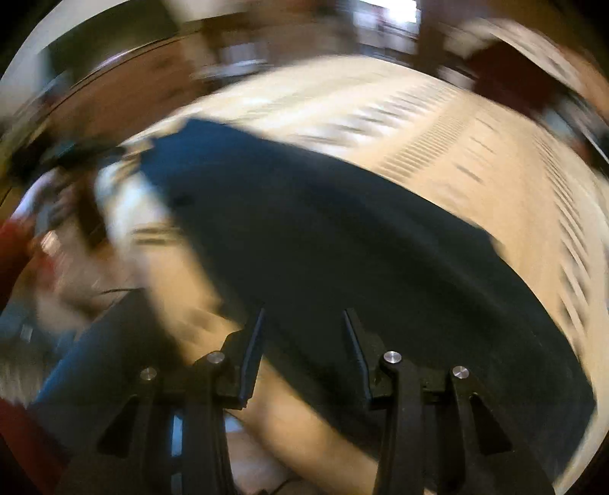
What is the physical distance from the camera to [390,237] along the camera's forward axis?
0.695 ft

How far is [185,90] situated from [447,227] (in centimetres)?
130.0

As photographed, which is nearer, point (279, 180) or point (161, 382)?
point (161, 382)

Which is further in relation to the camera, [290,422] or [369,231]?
[369,231]

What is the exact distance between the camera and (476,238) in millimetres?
206

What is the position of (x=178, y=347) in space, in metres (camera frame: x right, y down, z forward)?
(-0.111, 0.083, 0.174)

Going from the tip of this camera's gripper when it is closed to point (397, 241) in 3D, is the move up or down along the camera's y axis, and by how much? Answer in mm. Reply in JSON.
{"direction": "up", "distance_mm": 47}

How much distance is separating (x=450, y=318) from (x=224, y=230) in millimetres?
234

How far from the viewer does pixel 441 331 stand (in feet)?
0.54

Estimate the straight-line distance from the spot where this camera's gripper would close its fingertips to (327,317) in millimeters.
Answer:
62

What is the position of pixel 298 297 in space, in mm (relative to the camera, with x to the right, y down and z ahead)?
(-4, 38, 196)

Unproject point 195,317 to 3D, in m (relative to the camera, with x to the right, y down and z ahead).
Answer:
(-0.097, 0.058, 0.189)

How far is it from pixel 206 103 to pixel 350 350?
665 mm

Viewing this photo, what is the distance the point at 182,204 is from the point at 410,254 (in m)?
0.26

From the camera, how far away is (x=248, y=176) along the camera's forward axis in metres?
0.29

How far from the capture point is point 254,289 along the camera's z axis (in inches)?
7.92

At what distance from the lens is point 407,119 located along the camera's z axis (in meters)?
0.43

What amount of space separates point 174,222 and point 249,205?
96mm

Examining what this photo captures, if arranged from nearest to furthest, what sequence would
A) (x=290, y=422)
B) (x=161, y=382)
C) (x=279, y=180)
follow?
(x=161, y=382)
(x=290, y=422)
(x=279, y=180)

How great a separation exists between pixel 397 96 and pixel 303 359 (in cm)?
68.0

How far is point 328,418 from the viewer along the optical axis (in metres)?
0.15

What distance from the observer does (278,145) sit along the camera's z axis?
0.34 metres

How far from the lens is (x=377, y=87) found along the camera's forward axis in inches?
21.71

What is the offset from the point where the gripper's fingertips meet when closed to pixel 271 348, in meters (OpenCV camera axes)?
(-0.027, 0.040, 0.048)

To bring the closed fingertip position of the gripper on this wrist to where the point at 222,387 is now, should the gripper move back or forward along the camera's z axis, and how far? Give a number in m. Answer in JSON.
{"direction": "back", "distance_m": 0.064}

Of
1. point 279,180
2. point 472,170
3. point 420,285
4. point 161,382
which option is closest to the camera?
point 161,382

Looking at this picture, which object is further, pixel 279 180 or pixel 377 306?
pixel 279 180
